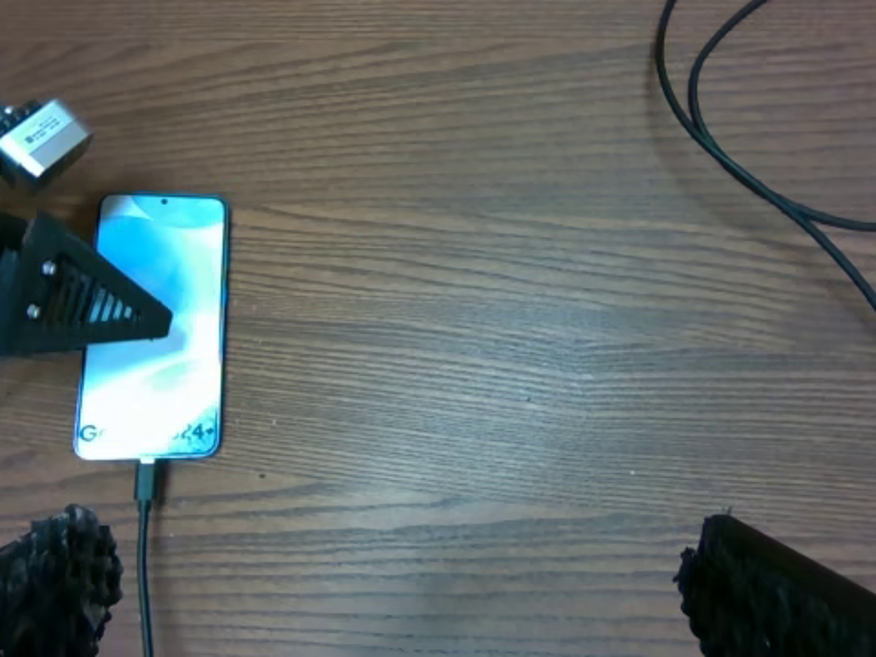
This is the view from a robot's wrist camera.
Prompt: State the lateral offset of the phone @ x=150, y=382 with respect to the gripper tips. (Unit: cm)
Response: 15.1cm to the left to line up with the phone @ x=150, y=382.

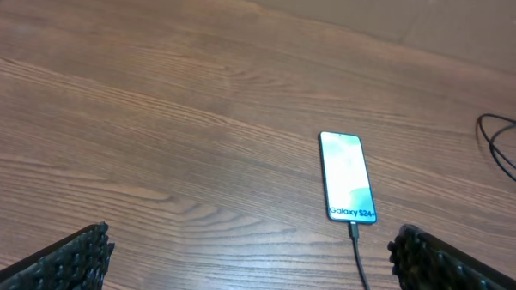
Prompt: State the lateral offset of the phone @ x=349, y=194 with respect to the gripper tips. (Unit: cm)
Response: 16.5cm to the right to line up with the phone @ x=349, y=194.

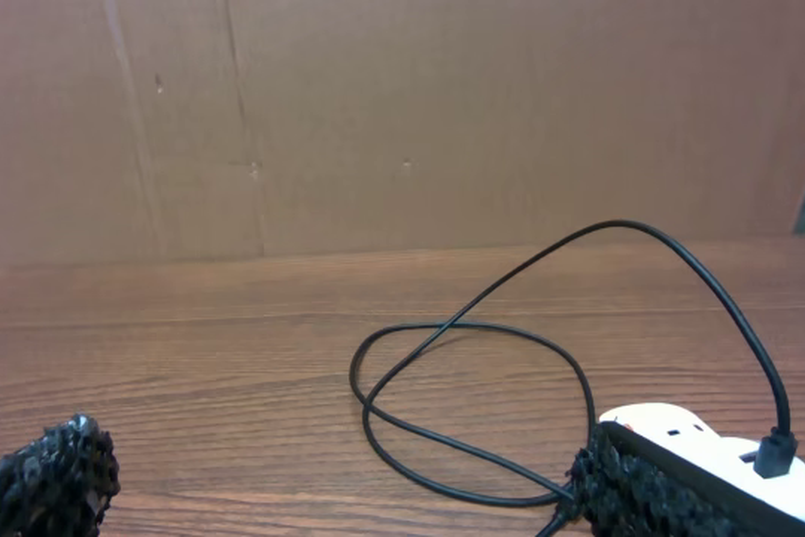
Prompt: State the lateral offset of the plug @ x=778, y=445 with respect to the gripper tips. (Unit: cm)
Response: 19.1cm to the right to line up with the plug @ x=778, y=445.

